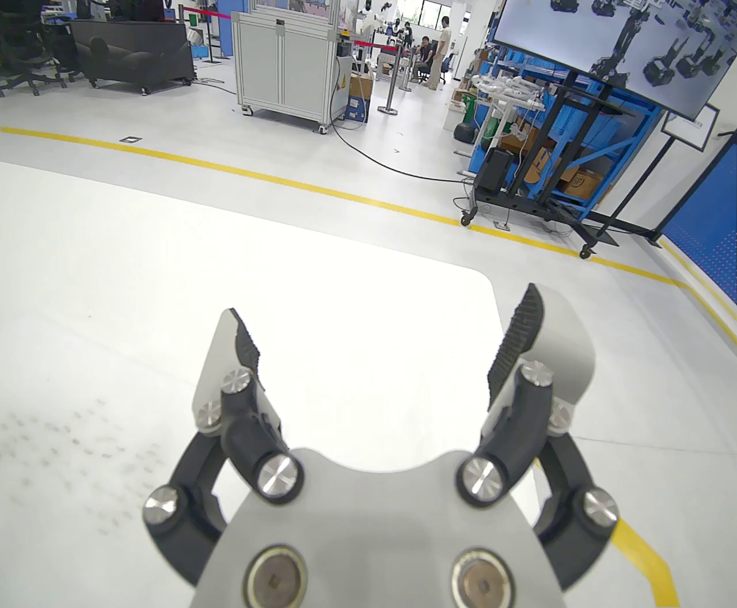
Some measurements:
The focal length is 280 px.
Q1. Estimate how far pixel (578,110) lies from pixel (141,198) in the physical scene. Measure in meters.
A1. 2.53 m

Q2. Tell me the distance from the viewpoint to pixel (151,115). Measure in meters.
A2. 2.53 m

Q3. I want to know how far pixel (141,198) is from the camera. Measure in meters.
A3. 0.42 m

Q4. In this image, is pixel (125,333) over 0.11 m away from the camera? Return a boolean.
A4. true

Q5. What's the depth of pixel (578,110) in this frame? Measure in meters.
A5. 1.81 m

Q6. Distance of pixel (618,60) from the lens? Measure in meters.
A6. 1.37 m

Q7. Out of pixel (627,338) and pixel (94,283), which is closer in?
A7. pixel (94,283)

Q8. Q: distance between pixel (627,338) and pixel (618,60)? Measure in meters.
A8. 1.55 m

